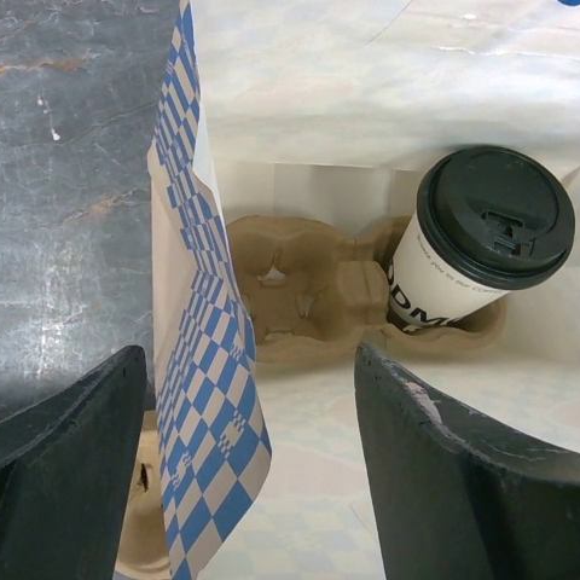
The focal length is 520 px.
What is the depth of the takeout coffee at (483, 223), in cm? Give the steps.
Actual span ≈ 11.4 cm
Edges: (387, 267), (563, 188)
Span in pixels = sqrt((563 - 387)^2 + (267 - 188)^2) = 193 px
Distance from the camera = focal length * actual span / span in pixels = 520 * 11.4 / 193 = 30.7 cm
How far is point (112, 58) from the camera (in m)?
0.363
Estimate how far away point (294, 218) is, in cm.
38.4
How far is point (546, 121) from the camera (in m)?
0.268
